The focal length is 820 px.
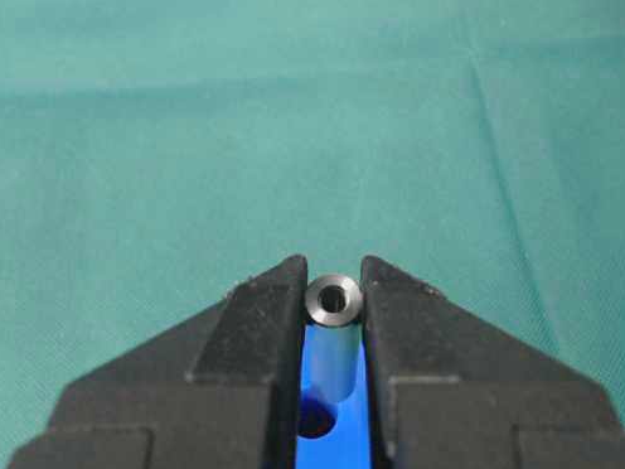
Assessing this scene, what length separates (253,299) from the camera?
0.124 metres

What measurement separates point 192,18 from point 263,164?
83 millimetres

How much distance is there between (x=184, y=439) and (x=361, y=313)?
0.213 feet

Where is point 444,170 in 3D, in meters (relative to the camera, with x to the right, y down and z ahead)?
(0.049, -0.024, 0.306)

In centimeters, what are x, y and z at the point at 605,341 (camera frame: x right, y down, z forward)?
(9.7, 3.5, 26.8)

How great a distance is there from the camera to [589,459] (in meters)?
0.080

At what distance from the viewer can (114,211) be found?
0.299 meters

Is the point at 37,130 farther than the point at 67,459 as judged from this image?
Yes

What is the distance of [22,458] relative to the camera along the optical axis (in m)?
0.081

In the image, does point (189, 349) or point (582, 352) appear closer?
point (189, 349)

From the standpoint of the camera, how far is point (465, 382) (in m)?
0.096

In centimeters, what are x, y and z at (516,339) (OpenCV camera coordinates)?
(2.7, 1.4, 10.9)

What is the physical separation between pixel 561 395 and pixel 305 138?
232 mm

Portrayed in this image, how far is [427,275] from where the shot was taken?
0.928ft

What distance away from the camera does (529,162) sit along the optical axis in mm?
307

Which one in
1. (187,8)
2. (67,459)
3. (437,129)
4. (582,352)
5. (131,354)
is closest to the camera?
(67,459)

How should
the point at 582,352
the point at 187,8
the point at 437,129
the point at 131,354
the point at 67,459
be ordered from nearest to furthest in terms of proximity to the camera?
the point at 67,459, the point at 131,354, the point at 582,352, the point at 437,129, the point at 187,8

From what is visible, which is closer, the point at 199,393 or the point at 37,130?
the point at 199,393

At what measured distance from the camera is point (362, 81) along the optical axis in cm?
33.0

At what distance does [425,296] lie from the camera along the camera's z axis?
126 mm

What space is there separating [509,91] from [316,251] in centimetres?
10.6

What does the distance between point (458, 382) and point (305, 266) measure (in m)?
0.059

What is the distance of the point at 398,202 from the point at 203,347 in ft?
0.657
